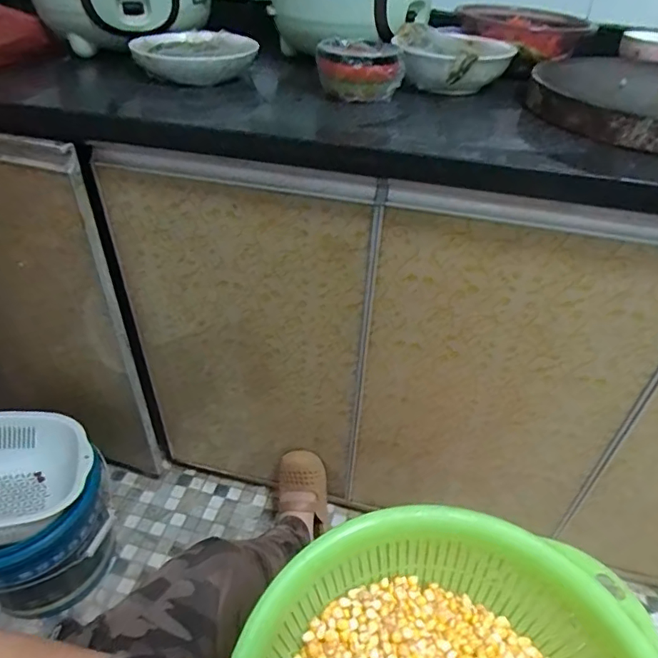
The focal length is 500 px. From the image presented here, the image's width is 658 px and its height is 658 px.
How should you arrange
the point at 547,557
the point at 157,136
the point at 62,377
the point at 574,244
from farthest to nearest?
1. the point at 62,377
2. the point at 157,136
3. the point at 574,244
4. the point at 547,557

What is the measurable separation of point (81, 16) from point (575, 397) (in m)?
0.995

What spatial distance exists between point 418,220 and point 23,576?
82.2 cm

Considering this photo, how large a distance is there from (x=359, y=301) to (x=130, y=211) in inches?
14.13

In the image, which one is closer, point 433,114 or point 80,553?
point 433,114

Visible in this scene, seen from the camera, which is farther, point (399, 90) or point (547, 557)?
point (399, 90)

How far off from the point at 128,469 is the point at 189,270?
24.16 inches

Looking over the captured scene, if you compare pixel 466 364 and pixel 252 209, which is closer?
pixel 252 209

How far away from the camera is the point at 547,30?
0.813m

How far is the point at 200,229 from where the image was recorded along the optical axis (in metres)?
0.731

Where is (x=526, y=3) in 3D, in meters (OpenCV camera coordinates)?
(0.340, -0.561, 0.867)

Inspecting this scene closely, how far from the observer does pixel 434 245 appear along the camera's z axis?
0.644 metres

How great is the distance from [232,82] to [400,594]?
693 millimetres

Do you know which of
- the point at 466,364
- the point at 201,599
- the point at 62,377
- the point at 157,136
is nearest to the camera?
the point at 201,599

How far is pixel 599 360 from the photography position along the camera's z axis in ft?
2.239

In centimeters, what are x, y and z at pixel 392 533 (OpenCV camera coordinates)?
(5.6, 17.9, 44.0)

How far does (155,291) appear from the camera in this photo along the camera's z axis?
83.9 cm

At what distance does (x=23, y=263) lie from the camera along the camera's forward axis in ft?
2.898

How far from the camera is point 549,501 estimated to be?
892 millimetres

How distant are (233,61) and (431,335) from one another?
0.492m

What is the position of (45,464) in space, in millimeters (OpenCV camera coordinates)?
(-524, 250, 929)

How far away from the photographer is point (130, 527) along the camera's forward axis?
1058mm

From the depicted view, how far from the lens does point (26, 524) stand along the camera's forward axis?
758 mm
